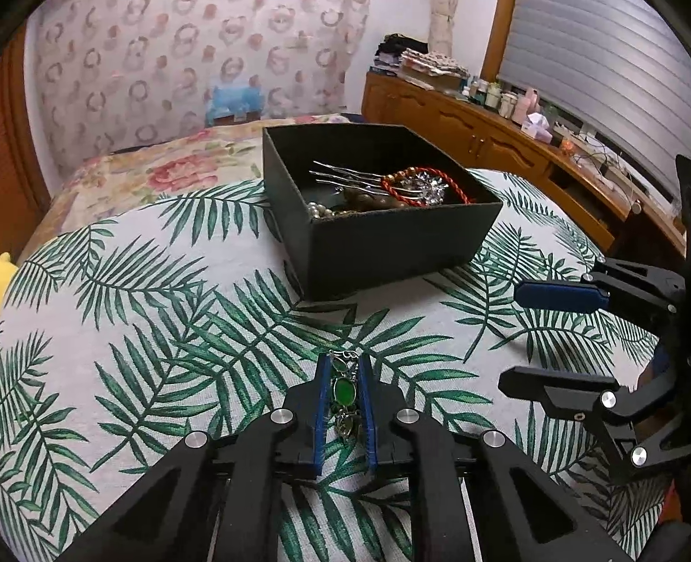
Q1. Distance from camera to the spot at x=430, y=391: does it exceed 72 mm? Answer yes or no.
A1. Yes.

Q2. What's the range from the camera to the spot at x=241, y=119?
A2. 1474 mm.

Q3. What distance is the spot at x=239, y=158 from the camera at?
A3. 883 mm.

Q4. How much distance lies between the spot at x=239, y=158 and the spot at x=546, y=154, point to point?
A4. 1237 mm.

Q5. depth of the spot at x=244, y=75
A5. 1407 mm.

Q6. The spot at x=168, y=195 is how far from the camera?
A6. 700 mm.

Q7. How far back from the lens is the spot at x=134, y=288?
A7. 143 mm.

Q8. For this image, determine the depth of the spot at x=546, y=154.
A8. 880 mm.

